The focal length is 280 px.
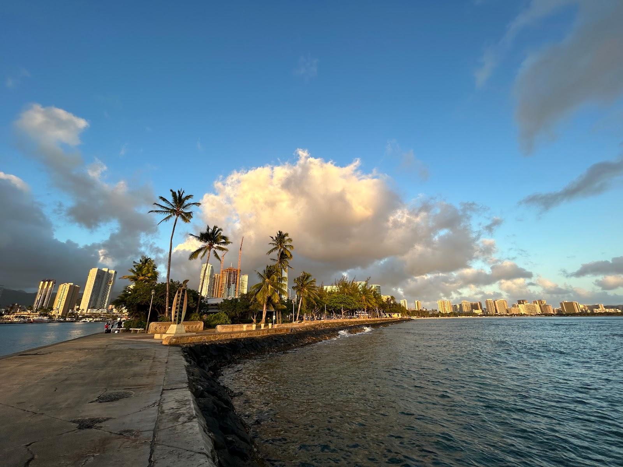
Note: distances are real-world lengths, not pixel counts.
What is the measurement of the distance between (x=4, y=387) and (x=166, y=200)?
107 feet

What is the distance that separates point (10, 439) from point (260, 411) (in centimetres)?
812

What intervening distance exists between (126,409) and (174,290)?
43885mm

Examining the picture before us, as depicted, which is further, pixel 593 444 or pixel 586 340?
pixel 586 340

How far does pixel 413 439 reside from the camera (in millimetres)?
9000

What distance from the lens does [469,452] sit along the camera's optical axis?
27.1ft

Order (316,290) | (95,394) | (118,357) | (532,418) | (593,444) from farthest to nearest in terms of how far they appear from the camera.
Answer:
(316,290) > (118,357) > (532,418) > (593,444) > (95,394)

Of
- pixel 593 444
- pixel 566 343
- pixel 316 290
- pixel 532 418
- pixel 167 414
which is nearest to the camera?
pixel 167 414

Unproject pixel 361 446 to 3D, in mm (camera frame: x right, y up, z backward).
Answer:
(1502, -6340, -8477)

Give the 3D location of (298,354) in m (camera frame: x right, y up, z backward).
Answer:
(-1.29, -11.96, -28.05)

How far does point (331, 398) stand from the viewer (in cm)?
1306

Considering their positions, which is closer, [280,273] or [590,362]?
[590,362]

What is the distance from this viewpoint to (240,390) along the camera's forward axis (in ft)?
48.8

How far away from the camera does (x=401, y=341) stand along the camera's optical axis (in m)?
41.6

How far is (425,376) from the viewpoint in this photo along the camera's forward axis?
59.2 feet

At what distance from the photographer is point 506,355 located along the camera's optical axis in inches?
1117

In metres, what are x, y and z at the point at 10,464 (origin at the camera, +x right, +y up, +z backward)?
(-4.23, -3.24, -4.00)

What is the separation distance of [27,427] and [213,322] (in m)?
38.1

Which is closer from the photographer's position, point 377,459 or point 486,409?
point 377,459

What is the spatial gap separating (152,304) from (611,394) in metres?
50.8

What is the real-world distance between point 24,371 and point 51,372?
1008 millimetres

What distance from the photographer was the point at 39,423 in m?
5.56

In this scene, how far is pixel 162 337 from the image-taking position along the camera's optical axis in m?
24.7
